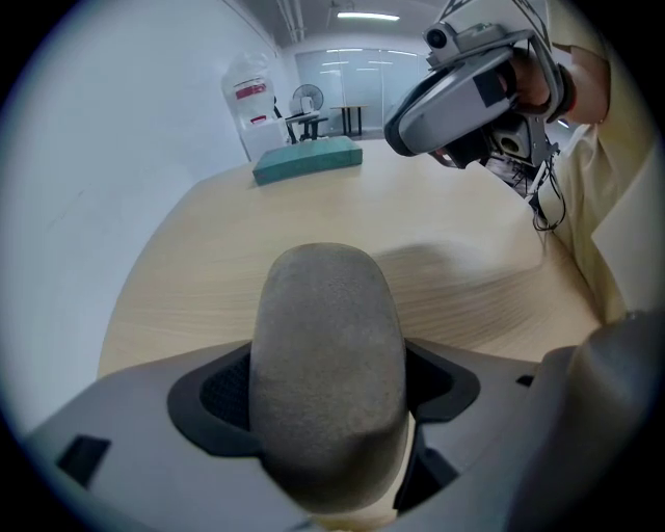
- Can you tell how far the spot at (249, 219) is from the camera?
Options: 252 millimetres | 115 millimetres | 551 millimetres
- 252 millimetres
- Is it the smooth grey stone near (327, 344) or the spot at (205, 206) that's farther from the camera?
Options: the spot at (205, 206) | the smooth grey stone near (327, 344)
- the spot at (205, 206)
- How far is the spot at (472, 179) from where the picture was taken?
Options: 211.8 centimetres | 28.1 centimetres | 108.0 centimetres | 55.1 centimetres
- 28.1 centimetres
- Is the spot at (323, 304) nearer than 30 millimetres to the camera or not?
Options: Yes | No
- No
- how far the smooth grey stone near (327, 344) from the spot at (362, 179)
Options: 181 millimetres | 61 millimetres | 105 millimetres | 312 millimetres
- 312 millimetres
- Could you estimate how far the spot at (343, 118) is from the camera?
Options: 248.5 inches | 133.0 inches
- 133.0 inches
